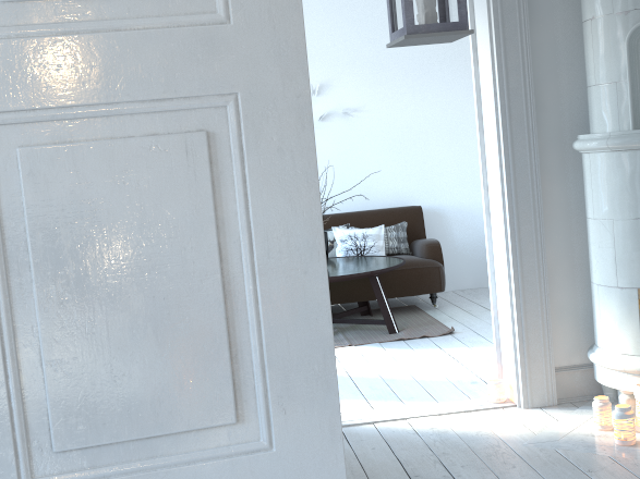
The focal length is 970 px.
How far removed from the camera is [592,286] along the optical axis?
4741 millimetres

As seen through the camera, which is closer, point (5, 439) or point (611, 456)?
point (5, 439)

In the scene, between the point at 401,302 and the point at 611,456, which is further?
the point at 401,302

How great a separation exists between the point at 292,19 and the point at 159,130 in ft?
0.95

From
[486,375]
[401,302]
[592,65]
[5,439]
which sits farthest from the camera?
[401,302]

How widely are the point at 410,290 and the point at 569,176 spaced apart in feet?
10.3

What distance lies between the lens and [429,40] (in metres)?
3.18

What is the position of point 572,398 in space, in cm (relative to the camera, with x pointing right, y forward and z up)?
(128, 498, -81)

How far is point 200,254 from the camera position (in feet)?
5.19

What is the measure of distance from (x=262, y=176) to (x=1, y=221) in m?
0.42

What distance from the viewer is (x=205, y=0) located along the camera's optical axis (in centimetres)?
157

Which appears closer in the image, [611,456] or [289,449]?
[289,449]

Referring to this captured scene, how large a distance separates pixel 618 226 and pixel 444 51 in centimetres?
464

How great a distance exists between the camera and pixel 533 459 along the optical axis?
4.14 m

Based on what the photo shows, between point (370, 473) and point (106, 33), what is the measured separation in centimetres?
299

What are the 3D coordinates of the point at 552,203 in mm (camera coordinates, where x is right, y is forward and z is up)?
(1163, 4912, 183)

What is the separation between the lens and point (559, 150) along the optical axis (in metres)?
4.90

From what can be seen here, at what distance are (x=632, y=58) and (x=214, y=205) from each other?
335 centimetres

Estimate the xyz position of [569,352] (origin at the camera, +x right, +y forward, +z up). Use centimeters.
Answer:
(127, 498, -57)

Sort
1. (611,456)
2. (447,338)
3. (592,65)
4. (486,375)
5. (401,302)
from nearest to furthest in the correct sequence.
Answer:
(611,456) → (592,65) → (486,375) → (447,338) → (401,302)

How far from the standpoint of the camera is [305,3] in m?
8.62

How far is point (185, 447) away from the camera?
160 centimetres

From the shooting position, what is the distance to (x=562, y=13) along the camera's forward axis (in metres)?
4.84
